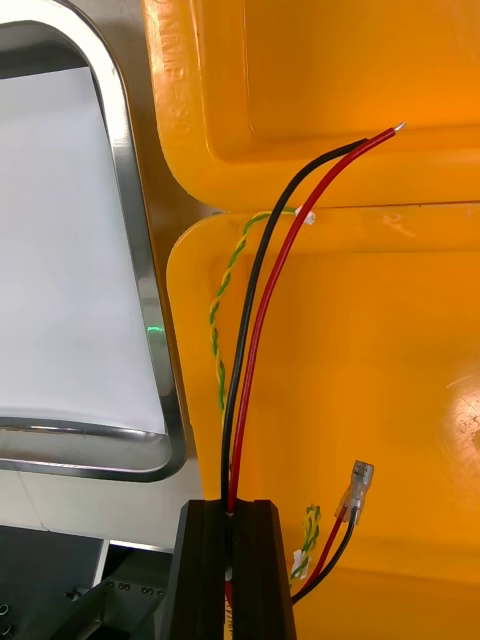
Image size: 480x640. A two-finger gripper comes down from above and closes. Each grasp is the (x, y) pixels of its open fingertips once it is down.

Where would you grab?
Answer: [[270, 164], [335, 218]]

